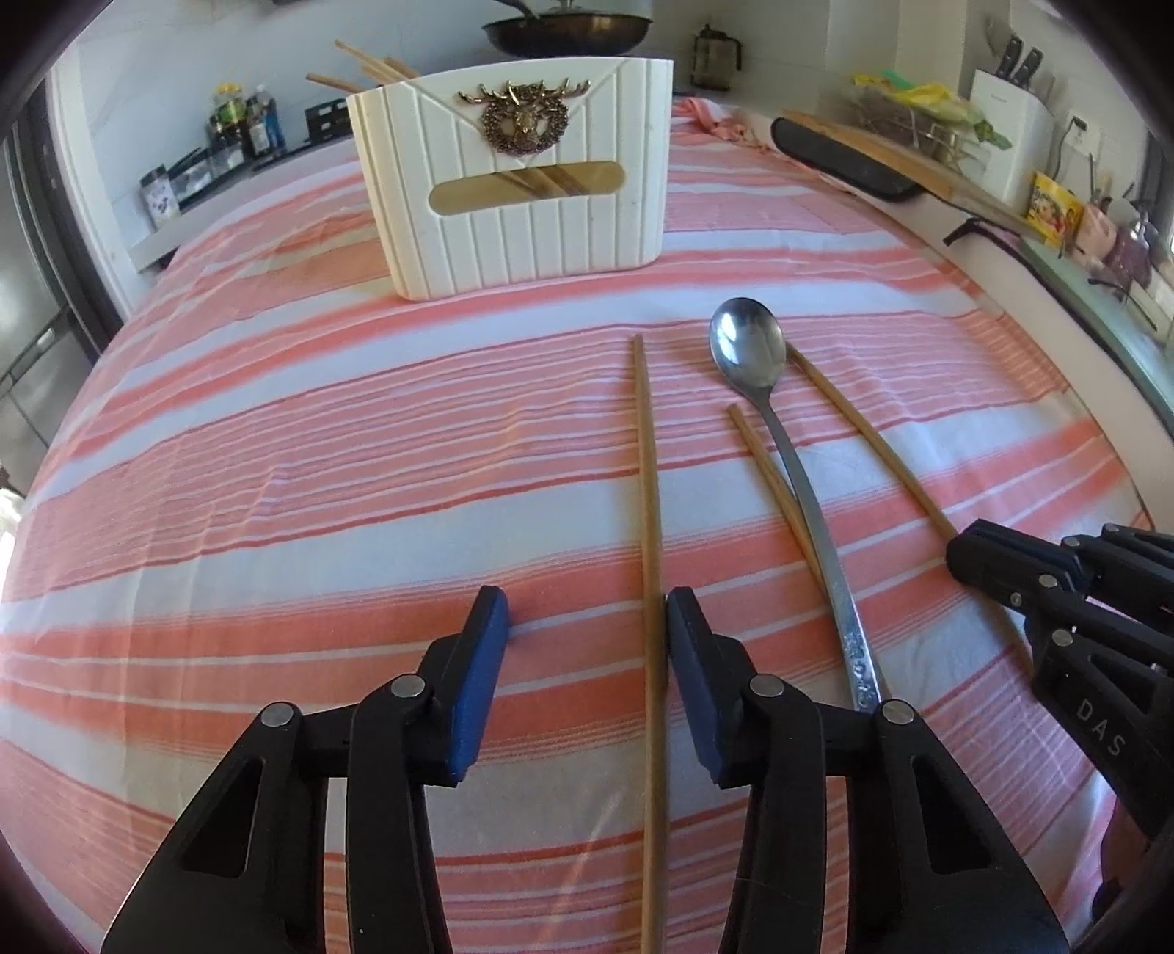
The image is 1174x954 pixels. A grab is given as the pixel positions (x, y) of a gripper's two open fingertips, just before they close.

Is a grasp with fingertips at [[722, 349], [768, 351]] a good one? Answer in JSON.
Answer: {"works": false, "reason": "too_narrow"}

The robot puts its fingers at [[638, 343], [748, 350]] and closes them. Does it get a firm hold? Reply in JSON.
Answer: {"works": false, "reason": "finger_hits_object"}

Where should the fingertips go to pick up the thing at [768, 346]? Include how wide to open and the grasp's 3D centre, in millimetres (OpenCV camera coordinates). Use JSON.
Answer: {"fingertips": [[683, 331], [808, 371]], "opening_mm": 57, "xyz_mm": [70, -58, 179]}

